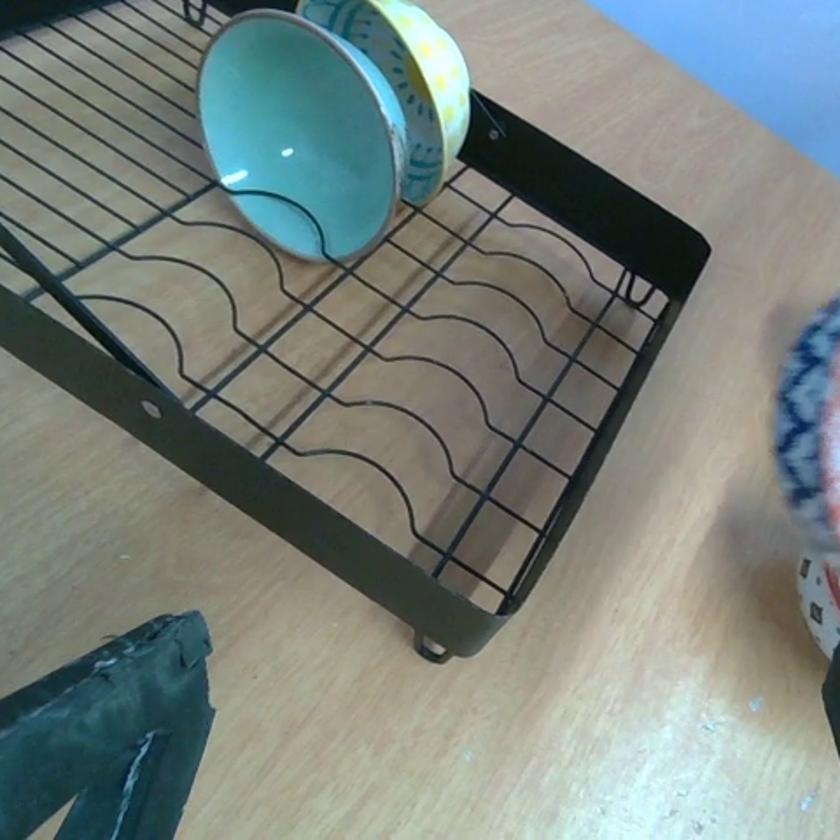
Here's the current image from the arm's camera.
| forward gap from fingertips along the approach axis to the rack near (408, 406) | 251 millimeters. |
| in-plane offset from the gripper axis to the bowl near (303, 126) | Left by 118 millimeters and up by 52 millimeters. |
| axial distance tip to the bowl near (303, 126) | 320 millimeters. |
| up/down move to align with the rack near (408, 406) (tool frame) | Down by 80 millimeters. |
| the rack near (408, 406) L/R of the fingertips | Left. |
